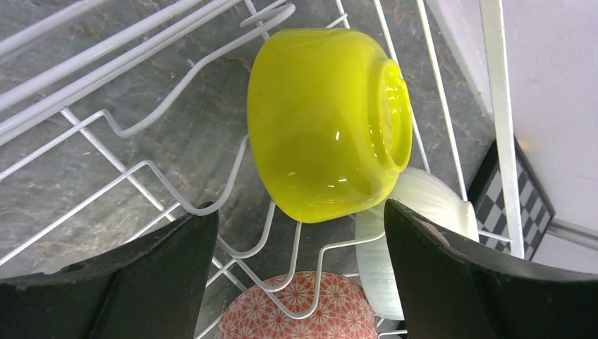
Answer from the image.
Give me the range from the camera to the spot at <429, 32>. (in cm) 28.6 cm.
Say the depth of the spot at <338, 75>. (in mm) 135 mm.
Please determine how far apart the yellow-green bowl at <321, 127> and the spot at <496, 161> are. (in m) 0.370 m.
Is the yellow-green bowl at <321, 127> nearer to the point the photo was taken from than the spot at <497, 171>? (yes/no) Yes.
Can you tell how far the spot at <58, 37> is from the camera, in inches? 5.9 in.
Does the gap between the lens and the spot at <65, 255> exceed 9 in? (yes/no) No.
